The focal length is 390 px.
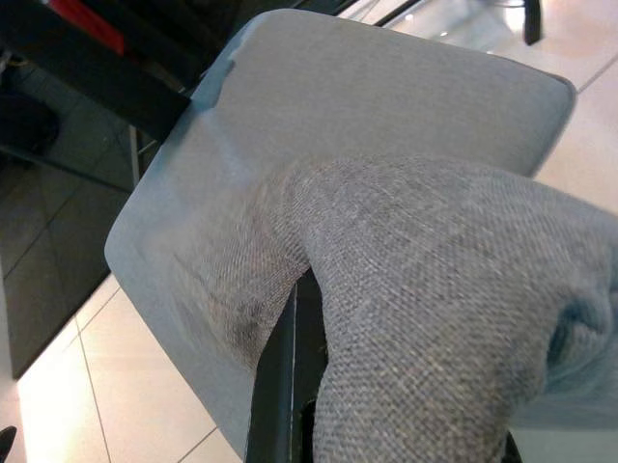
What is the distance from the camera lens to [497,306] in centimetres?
6.1

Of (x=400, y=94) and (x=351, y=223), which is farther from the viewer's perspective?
(x=400, y=94)

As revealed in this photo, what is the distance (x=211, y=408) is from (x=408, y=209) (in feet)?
1.573

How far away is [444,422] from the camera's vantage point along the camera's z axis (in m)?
0.055

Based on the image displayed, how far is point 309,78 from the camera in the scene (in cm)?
51.8

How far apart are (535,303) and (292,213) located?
68 mm

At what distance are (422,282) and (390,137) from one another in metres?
0.368

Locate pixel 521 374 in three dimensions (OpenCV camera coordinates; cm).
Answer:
(3.2, 2.2, 5.9)

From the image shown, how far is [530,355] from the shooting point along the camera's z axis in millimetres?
60

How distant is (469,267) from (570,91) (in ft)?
1.394

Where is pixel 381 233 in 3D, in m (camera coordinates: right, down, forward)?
(0.014, 0.002, 0.075)

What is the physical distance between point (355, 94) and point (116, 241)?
52.2 cm

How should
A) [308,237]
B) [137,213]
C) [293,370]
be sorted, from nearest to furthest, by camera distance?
[293,370] → [308,237] → [137,213]

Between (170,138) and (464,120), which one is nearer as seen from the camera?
(464,120)

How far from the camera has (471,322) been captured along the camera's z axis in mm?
60

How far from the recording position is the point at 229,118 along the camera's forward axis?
618mm

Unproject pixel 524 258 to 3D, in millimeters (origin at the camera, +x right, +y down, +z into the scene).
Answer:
(36, 6, 66)

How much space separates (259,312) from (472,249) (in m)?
0.072

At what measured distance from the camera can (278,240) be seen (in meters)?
0.120

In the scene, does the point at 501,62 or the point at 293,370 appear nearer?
the point at 293,370

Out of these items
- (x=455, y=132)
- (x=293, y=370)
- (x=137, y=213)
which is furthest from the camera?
(x=137, y=213)

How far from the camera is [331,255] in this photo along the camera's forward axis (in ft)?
0.268

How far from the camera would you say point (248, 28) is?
689mm
